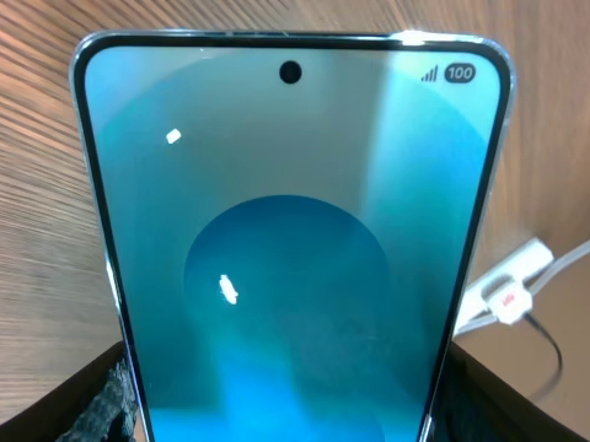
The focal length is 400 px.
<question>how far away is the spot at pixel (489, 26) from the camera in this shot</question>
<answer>About 17.1cm.</answer>
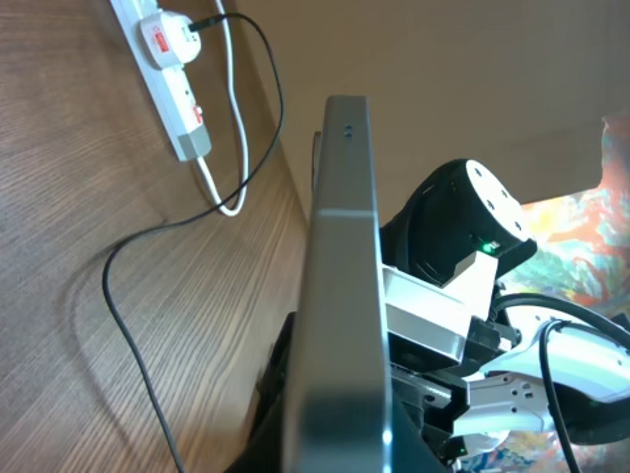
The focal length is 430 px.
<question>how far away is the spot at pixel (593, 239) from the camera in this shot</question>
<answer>About 259.5cm.</answer>
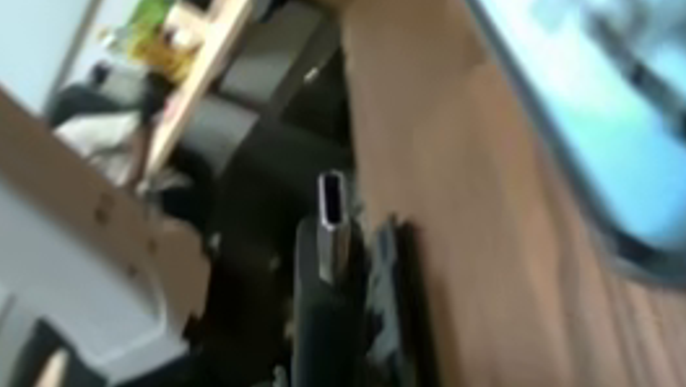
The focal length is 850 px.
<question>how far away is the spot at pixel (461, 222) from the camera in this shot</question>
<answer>About 51.8cm.</answer>
